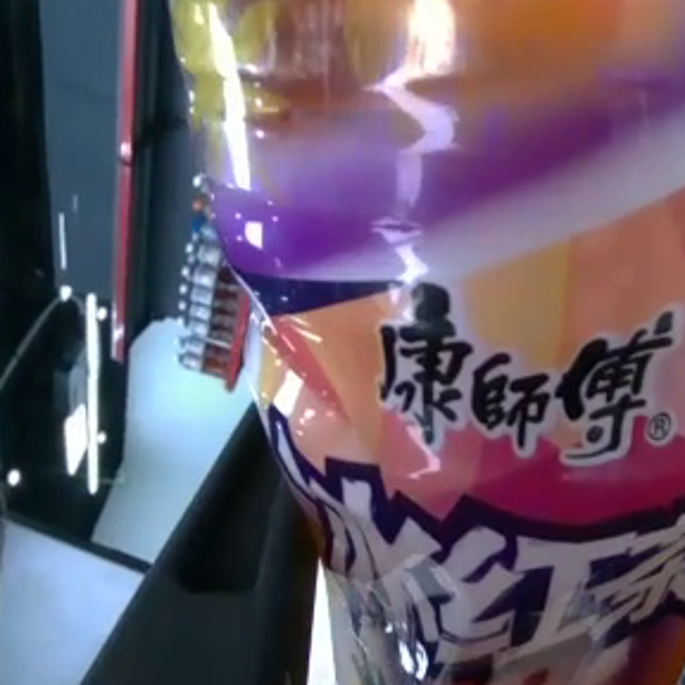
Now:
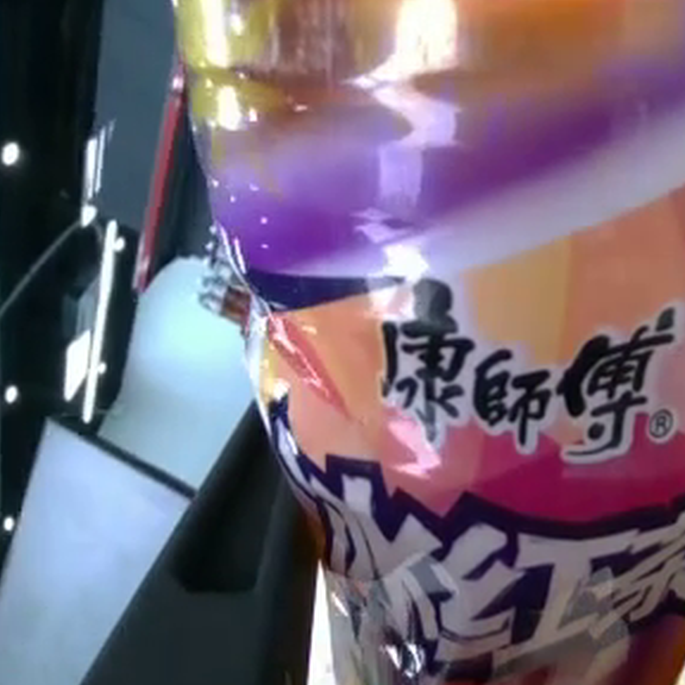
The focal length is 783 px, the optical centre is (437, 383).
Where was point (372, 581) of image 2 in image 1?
on the gripper
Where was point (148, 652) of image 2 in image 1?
on the gripper
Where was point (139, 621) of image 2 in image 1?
on the gripper
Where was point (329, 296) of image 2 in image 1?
on the gripper
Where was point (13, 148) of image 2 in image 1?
out of view
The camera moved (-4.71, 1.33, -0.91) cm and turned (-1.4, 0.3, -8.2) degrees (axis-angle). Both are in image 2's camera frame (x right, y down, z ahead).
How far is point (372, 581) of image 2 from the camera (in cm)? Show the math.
Match in image 1: it moves with the camera, so can't triangulate
Estimated depth ~ 8.2 cm
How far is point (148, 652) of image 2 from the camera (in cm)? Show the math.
Match in image 1: it moves with the camera, so can't triangulate
Estimated depth ~ 7.3 cm
